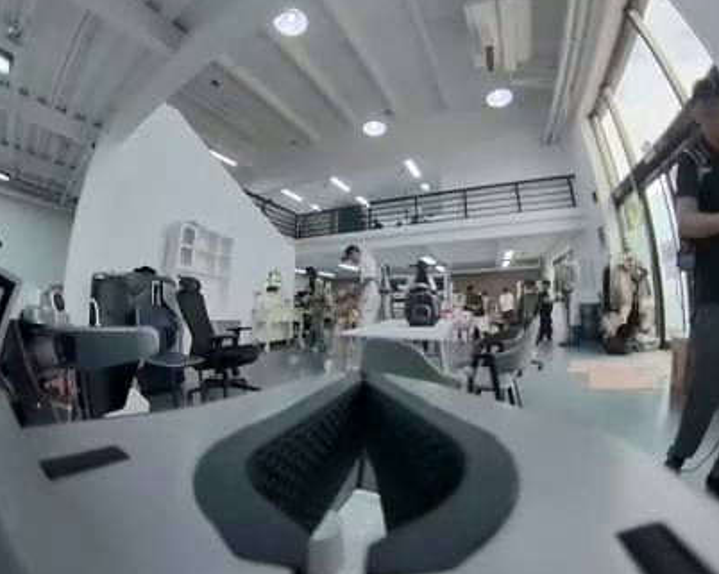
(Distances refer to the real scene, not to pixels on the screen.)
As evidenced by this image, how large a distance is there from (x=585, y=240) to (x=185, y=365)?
7.263 metres

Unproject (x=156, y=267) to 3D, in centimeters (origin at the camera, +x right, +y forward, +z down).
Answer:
(-281.7, 327.1, -17.9)

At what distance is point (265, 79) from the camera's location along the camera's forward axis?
17.065 ft

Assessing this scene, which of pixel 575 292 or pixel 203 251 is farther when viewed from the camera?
pixel 575 292

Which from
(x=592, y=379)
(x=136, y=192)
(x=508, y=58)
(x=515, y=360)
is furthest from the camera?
(x=508, y=58)

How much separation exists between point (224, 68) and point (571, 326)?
9.727m

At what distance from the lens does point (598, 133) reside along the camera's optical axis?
12.327ft

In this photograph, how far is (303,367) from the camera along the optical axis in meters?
3.874

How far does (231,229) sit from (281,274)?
1637mm

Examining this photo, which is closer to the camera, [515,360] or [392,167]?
[515,360]

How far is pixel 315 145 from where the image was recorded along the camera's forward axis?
7.456m

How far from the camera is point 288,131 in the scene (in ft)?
22.696

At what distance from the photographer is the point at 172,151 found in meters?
3.270

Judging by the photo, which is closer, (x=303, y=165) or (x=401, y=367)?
(x=401, y=367)

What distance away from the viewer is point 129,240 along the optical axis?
112.02 inches

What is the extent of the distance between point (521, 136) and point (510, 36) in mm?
2876

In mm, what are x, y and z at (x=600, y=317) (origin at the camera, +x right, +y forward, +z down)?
(4657, 4242, 782)

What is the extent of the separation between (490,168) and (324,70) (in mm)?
4800

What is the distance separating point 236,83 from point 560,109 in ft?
25.003

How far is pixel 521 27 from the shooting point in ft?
9.278

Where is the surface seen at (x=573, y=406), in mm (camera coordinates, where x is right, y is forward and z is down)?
(1865, 1976, 1146)

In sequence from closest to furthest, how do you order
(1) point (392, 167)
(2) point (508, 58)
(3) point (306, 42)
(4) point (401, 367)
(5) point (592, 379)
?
1. (4) point (401, 367)
2. (5) point (592, 379)
3. (2) point (508, 58)
4. (3) point (306, 42)
5. (1) point (392, 167)

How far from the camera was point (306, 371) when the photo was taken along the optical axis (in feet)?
12.065
